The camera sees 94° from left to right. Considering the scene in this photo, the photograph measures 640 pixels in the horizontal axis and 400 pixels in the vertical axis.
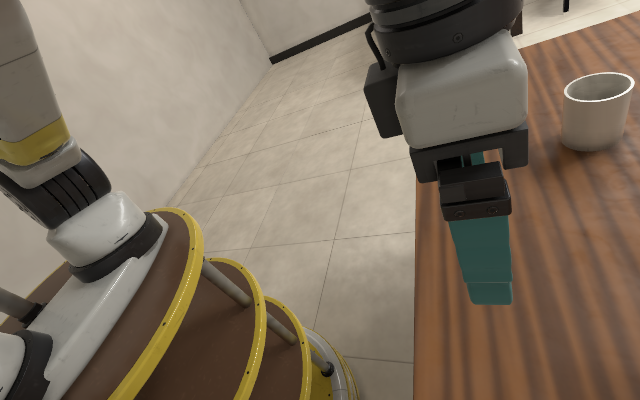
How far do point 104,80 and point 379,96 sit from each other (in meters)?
3.320

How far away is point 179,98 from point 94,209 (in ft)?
10.650

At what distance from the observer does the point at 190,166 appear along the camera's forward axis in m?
3.345

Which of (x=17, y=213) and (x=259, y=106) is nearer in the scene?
(x=17, y=213)

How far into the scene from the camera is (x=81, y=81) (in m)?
2.499

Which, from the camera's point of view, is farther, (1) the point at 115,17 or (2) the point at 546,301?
(1) the point at 115,17

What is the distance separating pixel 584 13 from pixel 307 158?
7.372ft

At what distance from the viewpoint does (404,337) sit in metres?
1.163

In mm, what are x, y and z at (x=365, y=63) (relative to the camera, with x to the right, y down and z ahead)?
(504, -1513, 3334)

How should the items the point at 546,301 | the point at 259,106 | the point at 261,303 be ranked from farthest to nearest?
the point at 259,106 → the point at 261,303 → the point at 546,301

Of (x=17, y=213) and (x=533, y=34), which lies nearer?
(x=17, y=213)

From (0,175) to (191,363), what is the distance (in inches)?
19.45

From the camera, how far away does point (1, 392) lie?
0.389 metres

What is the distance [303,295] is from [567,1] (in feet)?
9.251

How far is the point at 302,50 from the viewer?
488.9cm

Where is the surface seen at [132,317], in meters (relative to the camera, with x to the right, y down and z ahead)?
(-0.312, 0.195, 0.500)

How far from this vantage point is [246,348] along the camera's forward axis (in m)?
0.632

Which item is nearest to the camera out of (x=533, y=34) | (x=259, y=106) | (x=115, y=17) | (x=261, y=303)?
(x=261, y=303)

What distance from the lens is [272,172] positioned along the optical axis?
2534 mm

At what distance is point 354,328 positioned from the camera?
1275mm

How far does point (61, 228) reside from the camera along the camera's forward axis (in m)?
0.511

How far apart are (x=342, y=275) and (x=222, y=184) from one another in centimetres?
173.1

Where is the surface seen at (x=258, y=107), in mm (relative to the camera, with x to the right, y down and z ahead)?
(-798, -1200, 3904)
